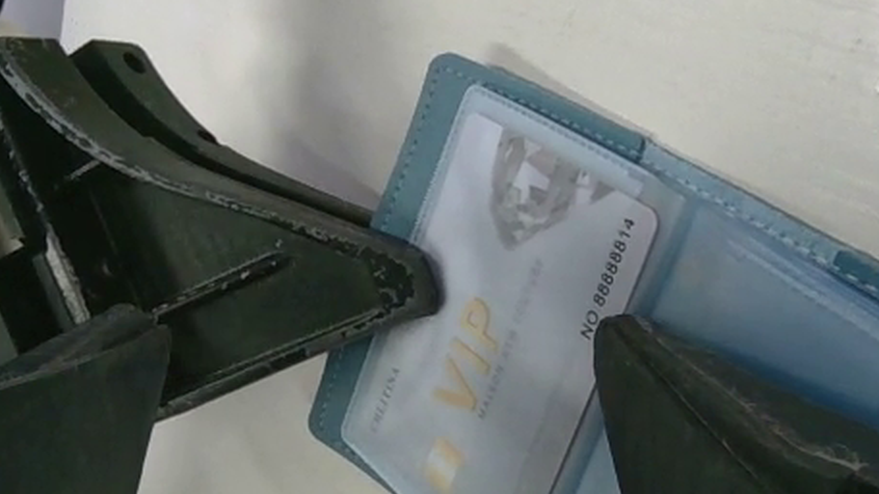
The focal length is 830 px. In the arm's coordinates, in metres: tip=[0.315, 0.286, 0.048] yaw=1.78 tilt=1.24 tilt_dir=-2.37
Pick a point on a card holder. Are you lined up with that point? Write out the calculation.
Card holder: pixel (814, 323)
Where the gripper would land, going straight down: (533, 327)
Offset right in the image ≈ 0.055 m
Offset up in the image ≈ 0.004 m
Image right, in the arm's axes = (cos(yaw), sin(yaw)) = (cos(1.78), sin(1.78)) = (-0.208, 0.978)
Image up, in the arm's axes = (-sin(yaw), cos(yaw)) = (-0.978, -0.208)
Move = offset right * image right + offset up * image up = 0.055 * (-0.208, 0.978) + 0.004 * (-0.978, -0.208) = (-0.015, 0.053) m
New position = tip + move = (0.315, 0.286) + (-0.015, 0.053) = (0.300, 0.339) m
Distance to move = sqrt((-0.015)^2 + 0.053^2) = 0.055 m
Lined up (within 0.02 m)? 0.055 >= 0.02, so no
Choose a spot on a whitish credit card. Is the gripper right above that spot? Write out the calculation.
Whitish credit card: pixel (511, 329)
Where the gripper would land, going straight down: (533, 327)
Offset right in the image ≈ -0.006 m
Offset up in the image ≈ -0.001 m
Image right, in the arm's axes = (cos(yaw), sin(yaw)) = (cos(1.78), sin(1.78)) = (-0.208, 0.978)
Image up, in the arm's axes = (-sin(yaw), cos(yaw)) = (-0.978, -0.208)
Move = offset right * image right + offset up * image up = -0.006 * (-0.208, 0.978) + (-0.001) * (-0.978, -0.208) = (0.002, -0.006) m
New position = tip + move = (0.315, 0.286) + (0.002, -0.006) = (0.317, 0.280) m
Distance to move = sqrt(0.002^2 + (-0.006)^2) = 0.006 m
Lined up (within 0.02 m)? 0.006 < 0.02, so yes
